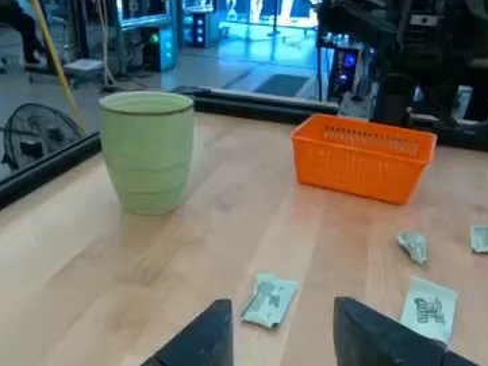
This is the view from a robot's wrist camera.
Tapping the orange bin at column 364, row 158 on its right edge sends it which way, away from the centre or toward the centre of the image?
toward the centre

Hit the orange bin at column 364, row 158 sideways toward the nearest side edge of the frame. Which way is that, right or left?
right

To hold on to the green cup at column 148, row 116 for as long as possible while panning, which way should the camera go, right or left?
left

